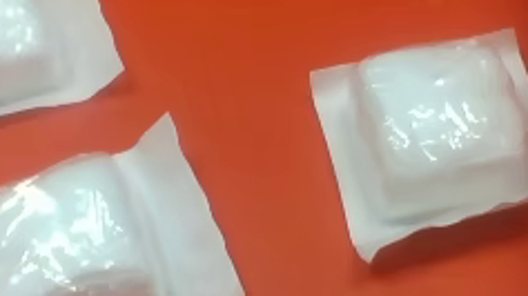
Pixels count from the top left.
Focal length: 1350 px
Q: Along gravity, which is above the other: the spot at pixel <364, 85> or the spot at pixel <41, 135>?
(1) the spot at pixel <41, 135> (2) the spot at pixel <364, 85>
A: (2) the spot at pixel <364, 85>
